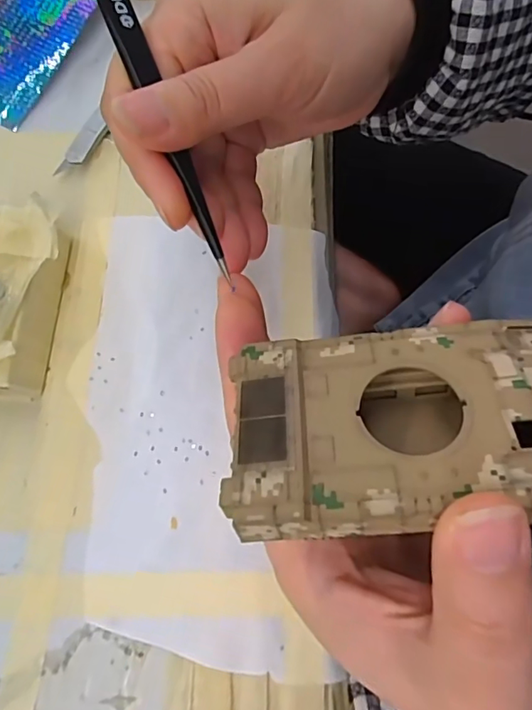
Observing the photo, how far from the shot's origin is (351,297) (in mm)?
490

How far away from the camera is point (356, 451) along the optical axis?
0.125m

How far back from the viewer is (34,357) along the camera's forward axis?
8.66 inches

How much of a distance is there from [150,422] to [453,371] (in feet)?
0.467

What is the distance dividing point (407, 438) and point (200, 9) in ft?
0.474

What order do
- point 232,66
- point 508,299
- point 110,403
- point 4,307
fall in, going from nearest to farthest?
point 232,66 < point 4,307 < point 110,403 < point 508,299

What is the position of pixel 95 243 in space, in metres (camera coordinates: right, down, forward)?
(-0.084, -0.057, 0.244)

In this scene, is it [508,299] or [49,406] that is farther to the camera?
[508,299]

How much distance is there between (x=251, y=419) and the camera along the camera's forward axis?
13.4 cm

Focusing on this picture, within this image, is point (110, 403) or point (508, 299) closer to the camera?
point (110, 403)

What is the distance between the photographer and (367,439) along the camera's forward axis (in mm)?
126

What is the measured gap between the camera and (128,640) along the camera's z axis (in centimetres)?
21.9

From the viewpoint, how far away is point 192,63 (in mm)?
150

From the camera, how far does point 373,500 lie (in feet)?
0.388

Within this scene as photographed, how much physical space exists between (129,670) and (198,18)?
237 mm

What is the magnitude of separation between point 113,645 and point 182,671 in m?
0.028

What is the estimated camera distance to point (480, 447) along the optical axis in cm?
12.0

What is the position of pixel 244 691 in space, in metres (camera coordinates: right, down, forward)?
(-0.007, 0.121, 0.212)

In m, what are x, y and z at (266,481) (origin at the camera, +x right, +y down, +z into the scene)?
(0.000, 0.028, 0.123)

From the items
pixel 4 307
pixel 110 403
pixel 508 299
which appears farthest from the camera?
pixel 508 299

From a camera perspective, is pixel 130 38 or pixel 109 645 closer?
pixel 130 38

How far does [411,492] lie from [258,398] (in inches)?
1.69

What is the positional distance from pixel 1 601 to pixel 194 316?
13.6 cm
